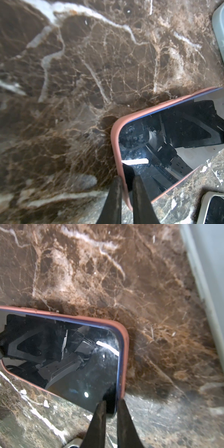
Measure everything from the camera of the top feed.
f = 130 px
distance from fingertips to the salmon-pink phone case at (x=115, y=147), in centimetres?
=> around 3.0 cm
